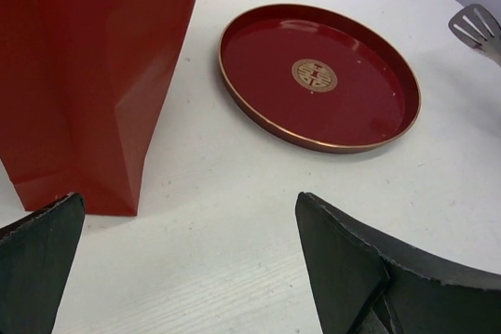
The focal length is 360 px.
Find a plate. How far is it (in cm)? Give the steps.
Position in the image: (321, 75)
Edge pixels: (220, 40), (415, 118)
Size in pixels = sqrt((415 - 220)**2 + (118 - 40)**2) = 210 px
Actual size ~ 29.8 cm
Depth = focal length * actual size / size in pixels = 360 * 29.8 / 210 = 51.1 cm
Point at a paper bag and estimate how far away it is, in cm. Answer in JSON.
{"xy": [70, 51], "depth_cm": 23.6}
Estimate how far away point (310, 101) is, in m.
0.51
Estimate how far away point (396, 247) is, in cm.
9.0
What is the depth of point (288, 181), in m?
0.43
